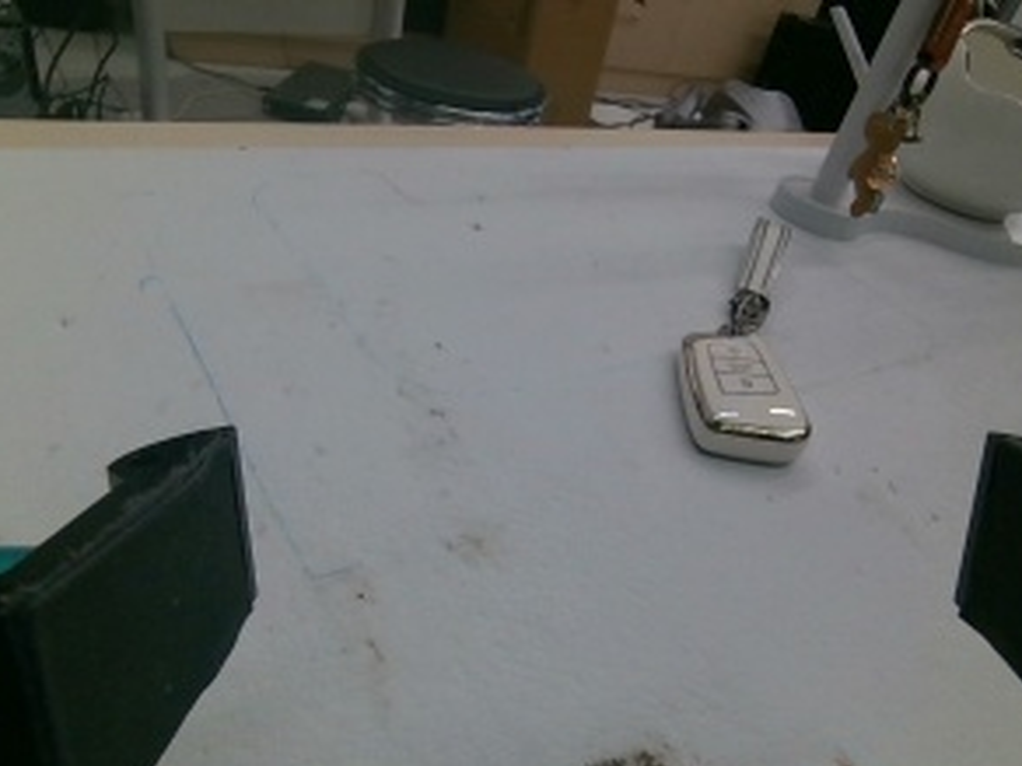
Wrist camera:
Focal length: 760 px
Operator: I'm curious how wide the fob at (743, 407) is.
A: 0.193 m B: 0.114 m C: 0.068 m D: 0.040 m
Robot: D
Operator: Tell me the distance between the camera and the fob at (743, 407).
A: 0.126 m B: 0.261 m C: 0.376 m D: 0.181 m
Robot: B
